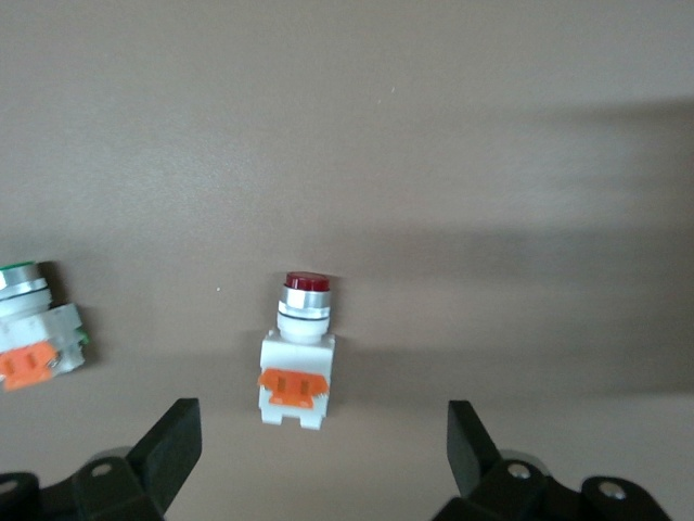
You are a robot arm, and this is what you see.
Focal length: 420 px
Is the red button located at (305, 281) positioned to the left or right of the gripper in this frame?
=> left
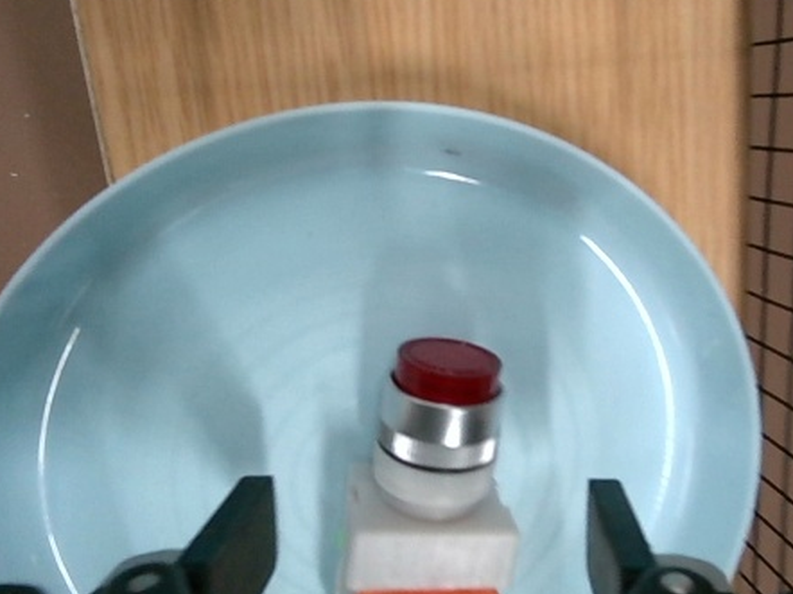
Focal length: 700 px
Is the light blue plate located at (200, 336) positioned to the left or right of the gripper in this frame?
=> left
